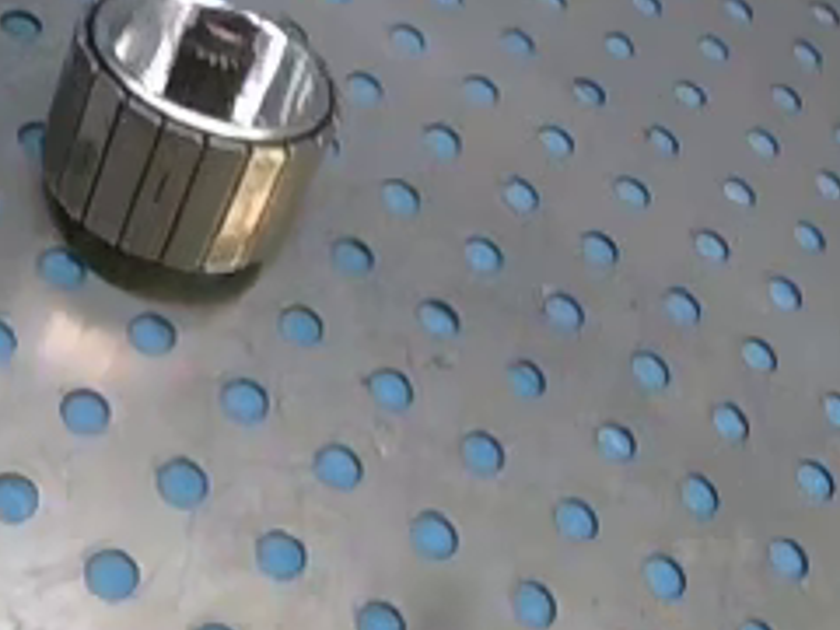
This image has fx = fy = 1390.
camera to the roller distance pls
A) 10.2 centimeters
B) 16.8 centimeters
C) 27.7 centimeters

B

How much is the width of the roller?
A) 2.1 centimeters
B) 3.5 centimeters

B

